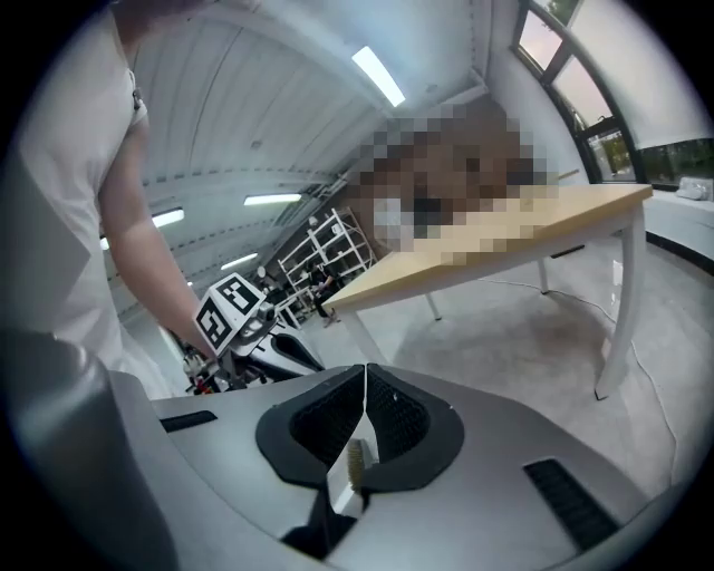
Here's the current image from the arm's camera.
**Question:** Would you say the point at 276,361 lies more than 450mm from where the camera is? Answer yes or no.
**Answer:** No.

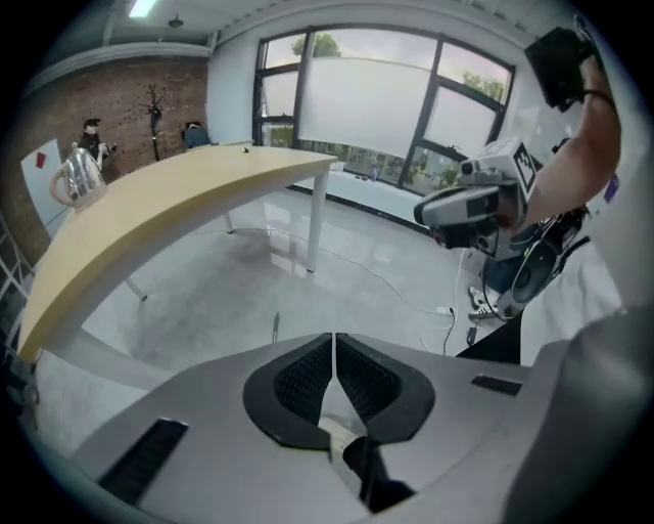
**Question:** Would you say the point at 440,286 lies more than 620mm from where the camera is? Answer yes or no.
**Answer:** Yes.

